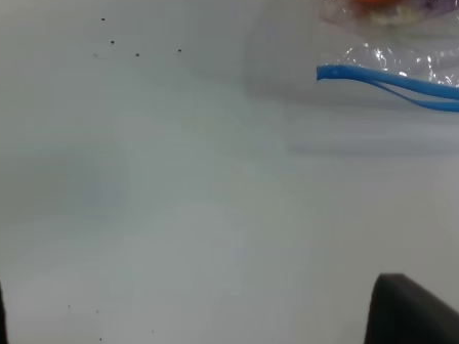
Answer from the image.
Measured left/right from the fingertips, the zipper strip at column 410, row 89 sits 0.156 metres right.
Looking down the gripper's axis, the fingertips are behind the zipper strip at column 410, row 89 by 0.296 metres.
